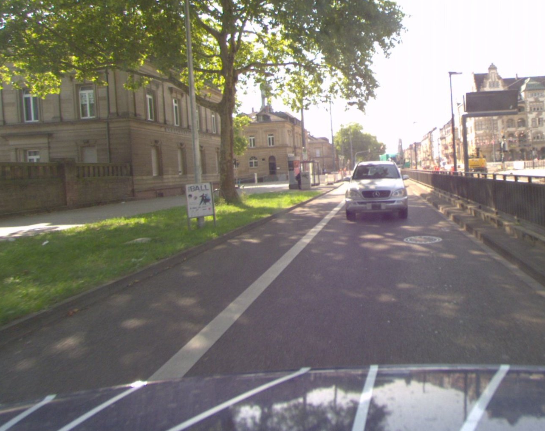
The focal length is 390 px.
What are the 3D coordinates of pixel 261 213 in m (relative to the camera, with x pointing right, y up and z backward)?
(-0.24, 0.10, -15.23)

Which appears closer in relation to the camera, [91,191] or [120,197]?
[91,191]

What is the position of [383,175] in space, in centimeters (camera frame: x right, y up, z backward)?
(399, 139, -1329)

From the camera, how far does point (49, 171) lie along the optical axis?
21.9 meters

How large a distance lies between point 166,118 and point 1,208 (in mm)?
13800

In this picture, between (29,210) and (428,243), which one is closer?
(428,243)

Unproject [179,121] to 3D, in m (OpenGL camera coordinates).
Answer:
(-6.95, 7.59, -33.34)

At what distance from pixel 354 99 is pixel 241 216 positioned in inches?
405

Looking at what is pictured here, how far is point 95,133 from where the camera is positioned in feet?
90.5

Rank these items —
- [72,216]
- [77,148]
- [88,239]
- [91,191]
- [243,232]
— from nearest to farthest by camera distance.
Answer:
1. [243,232]
2. [88,239]
3. [72,216]
4. [91,191]
5. [77,148]

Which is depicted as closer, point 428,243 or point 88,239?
point 428,243

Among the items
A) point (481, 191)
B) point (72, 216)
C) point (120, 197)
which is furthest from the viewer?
point (120, 197)

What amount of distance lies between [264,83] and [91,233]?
15.5 m

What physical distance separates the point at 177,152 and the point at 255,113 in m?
43.0

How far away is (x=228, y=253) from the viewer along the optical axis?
8.69 meters

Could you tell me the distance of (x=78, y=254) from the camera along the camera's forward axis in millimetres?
9576

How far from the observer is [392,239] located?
8.49 meters

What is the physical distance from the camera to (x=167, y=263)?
755 centimetres

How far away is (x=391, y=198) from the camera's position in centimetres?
1119

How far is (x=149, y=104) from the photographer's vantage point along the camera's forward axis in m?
30.1

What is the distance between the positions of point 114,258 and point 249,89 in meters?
19.8

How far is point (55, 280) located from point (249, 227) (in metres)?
5.03

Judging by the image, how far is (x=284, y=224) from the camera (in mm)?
12369
